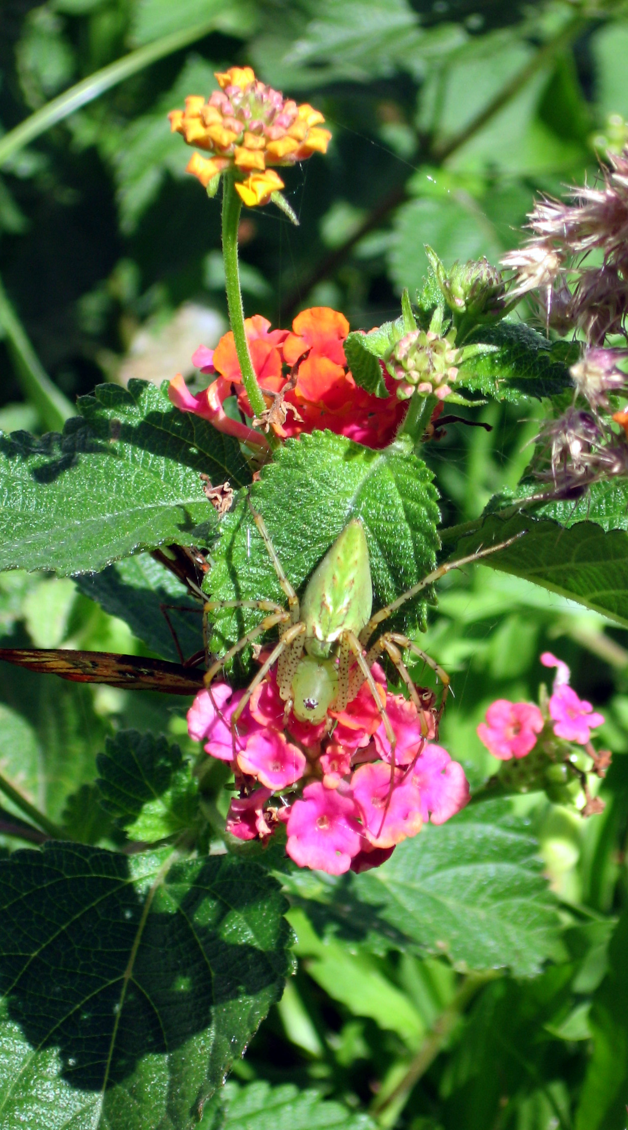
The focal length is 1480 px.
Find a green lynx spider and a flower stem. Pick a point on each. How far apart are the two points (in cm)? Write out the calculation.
Green lynx spider: at (333, 634), depth ≈ 15.0 cm
Flower stem: at (236, 297), depth ≈ 15.1 cm
Offset across the image ≈ 3.6 cm
Depth offset = 15.1 − 15.0 = 0.1 cm
Straight-line distance = √(offset across the image² + depth offset²) = √(3.6² + 0.1²) = 3.6 cm
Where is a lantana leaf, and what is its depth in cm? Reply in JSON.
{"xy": [453, 896], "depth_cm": 21.0}
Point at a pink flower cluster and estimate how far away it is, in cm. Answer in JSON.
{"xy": [330, 773], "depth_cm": 15.5}
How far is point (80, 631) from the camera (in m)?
0.265
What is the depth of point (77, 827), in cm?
20.6
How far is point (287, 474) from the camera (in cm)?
15.2
